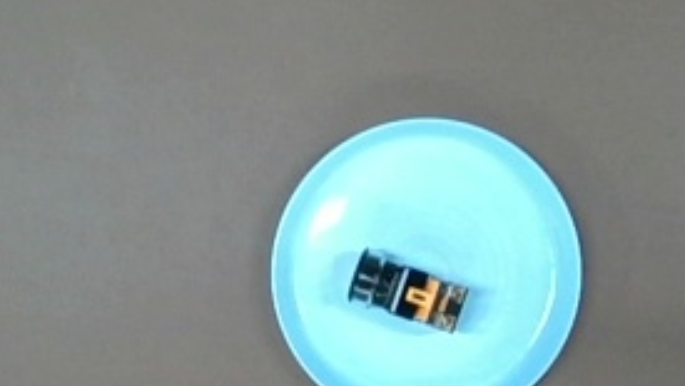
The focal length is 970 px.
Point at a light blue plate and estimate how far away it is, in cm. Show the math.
Pixel: (444, 197)
Opposite edges: (272, 273), (581, 273)
Apparent size = 581 − 272 = 309 px
Actual size ≈ 18.6 cm
Depth = focal length × actual size ÷ apparent size = 970 × 18.6 ÷ 309 = 58.4 cm
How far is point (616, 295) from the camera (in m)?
0.594
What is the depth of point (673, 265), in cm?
59.1
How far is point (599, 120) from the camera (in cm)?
58.7
